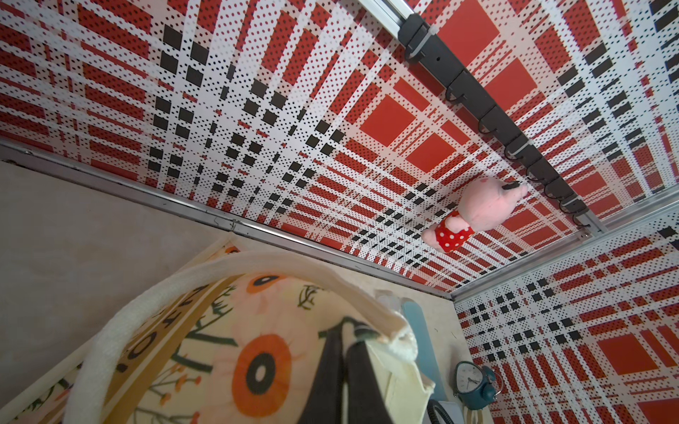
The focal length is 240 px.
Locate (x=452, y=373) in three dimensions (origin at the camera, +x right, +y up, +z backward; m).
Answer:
(0.304, -0.425, -0.661)

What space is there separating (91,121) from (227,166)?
198 millimetres

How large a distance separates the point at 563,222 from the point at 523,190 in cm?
31.9

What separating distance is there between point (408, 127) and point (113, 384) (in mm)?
437

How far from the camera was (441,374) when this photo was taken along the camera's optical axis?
634 millimetres

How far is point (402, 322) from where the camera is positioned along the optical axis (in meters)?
0.110

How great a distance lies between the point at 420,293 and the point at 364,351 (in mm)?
766

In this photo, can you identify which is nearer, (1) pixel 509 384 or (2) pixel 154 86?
(2) pixel 154 86

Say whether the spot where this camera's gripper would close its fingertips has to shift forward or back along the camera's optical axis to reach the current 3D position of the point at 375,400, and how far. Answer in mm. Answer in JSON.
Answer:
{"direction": "back", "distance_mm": 33}

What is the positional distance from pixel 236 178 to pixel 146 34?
0.790ft

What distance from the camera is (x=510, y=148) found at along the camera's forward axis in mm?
401

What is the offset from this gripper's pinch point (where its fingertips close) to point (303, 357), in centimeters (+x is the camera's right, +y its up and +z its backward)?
(-2.0, -1.8, -2.3)

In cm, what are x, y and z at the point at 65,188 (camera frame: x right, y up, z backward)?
(-43.3, 3.1, -37.2)

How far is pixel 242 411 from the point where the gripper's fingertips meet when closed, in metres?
0.068

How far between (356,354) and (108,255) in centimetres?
45.5

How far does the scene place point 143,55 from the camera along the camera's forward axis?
313 millimetres

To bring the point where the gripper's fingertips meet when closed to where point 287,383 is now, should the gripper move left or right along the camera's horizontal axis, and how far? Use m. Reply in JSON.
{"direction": "left", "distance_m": 0.027}

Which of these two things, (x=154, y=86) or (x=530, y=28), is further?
(x=154, y=86)

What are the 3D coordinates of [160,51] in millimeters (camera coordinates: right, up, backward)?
(-237, 193, -310)

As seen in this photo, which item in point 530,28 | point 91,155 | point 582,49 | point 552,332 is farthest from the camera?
point 552,332

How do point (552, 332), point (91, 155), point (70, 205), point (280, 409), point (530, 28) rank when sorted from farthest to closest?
point (552, 332)
point (91, 155)
point (70, 205)
point (530, 28)
point (280, 409)

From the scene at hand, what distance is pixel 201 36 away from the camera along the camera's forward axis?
0.301 m

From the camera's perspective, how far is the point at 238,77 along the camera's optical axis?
0.342m

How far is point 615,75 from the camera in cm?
36.0

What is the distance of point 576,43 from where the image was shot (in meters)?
0.326

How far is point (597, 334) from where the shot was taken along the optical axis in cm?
60.6

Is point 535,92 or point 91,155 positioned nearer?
point 535,92
